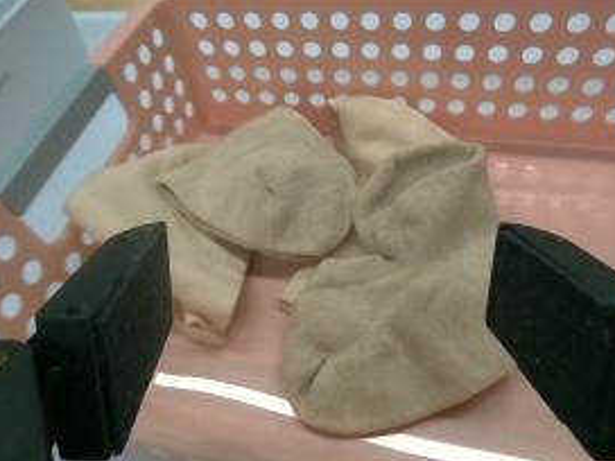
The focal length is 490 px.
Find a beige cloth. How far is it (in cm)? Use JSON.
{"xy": [263, 193], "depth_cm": 22.1}
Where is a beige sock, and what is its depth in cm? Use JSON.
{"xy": [392, 349], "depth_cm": 18.5}
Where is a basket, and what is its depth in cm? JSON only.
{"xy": [602, 77], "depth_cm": 22.6}
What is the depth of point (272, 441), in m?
0.186
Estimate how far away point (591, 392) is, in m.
0.072
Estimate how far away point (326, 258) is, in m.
0.213
